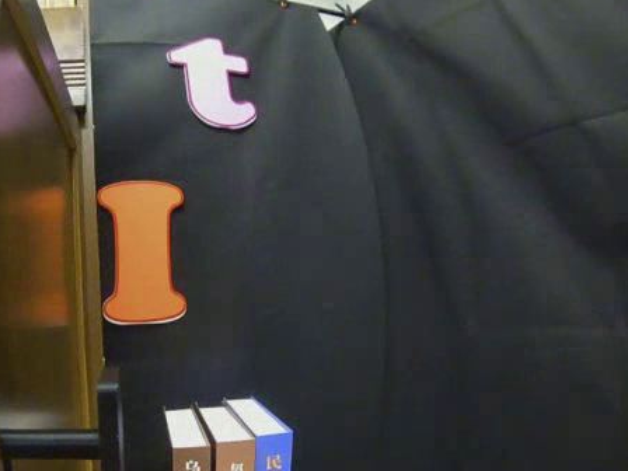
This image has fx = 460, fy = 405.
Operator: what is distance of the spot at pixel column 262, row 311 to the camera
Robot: About 0.933 metres from the camera.
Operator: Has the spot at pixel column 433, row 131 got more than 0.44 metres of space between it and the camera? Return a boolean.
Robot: true
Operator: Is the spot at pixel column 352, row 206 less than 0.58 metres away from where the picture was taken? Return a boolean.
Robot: false
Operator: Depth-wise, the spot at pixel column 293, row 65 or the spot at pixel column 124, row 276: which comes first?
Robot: Looks like the spot at pixel column 124, row 276.
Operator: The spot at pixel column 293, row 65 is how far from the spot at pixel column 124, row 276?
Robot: That's roughly 0.775 metres.
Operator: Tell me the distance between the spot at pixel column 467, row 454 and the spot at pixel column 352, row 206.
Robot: About 0.651 metres apart.
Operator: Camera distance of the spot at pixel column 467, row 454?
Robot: It's 0.785 metres away.
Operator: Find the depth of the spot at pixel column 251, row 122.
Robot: Approximately 1.038 metres.
